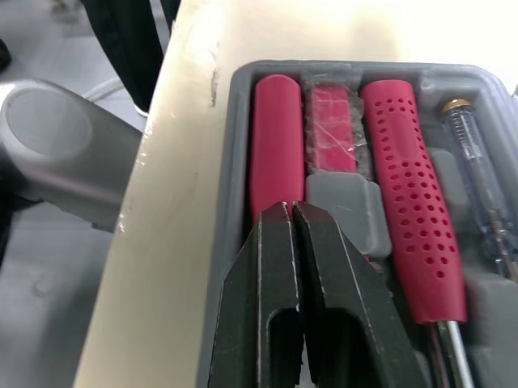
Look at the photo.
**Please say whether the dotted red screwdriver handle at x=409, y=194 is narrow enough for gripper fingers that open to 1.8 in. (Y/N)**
Y

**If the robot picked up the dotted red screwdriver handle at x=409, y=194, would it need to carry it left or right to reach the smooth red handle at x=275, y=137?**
left

